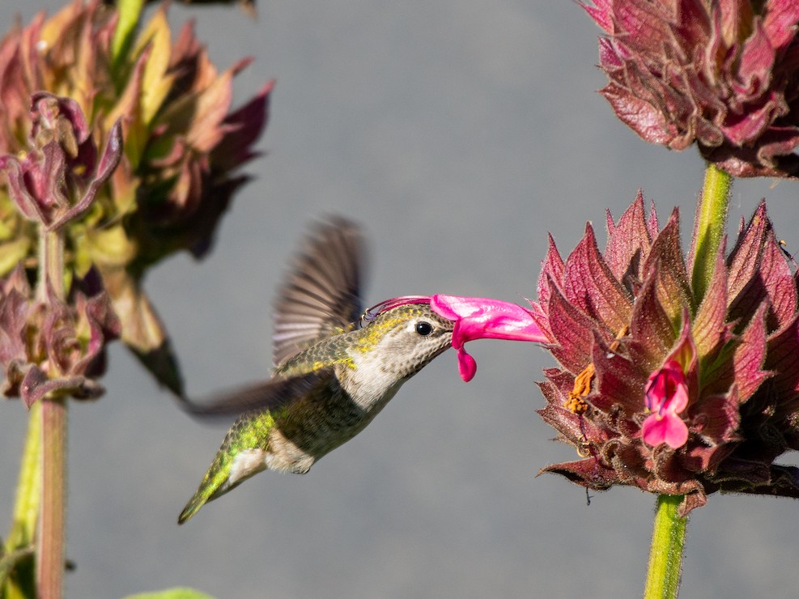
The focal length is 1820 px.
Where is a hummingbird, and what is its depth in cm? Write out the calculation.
Location: (319, 366)
Edge pixels: (181, 523), (363, 237)
Size in pixels = √((363 − 181)² + (523 − 237)²) = 339 px
Real size ≈ 9.3 cm
Depth = focal length × real size ÷ size in pixels = 1820 × 9.3 ÷ 339 = 49.9 cm
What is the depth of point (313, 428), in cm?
49.6
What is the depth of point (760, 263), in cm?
36.9
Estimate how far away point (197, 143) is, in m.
0.530
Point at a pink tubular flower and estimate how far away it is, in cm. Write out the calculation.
Location: (474, 322)
Edge pixels: (371, 308), (546, 337)
Size in pixels = √((546 − 371)² + (337 − 308)²) = 177 px
Real size ≈ 4.2 cm
Depth = focal length × real size ÷ size in pixels = 1820 × 4.2 ÷ 177 = 43.2 cm
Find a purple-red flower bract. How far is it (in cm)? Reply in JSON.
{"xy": [688, 361], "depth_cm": 35.9}
